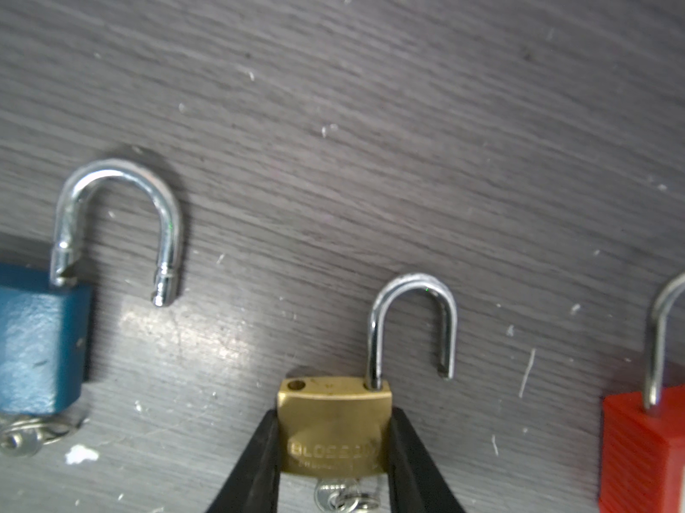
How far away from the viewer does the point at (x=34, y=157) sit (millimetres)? 80 mm from the camera.
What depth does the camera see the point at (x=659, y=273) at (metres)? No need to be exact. It's roughly 0.09 m from the lens.
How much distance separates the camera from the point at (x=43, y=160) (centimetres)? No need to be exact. Maybe 8 cm.
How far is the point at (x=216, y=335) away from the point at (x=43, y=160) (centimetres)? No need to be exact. They're about 7 cm apart.
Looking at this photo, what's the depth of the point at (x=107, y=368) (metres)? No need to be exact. Approximately 0.09 m.
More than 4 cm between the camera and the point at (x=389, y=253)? yes
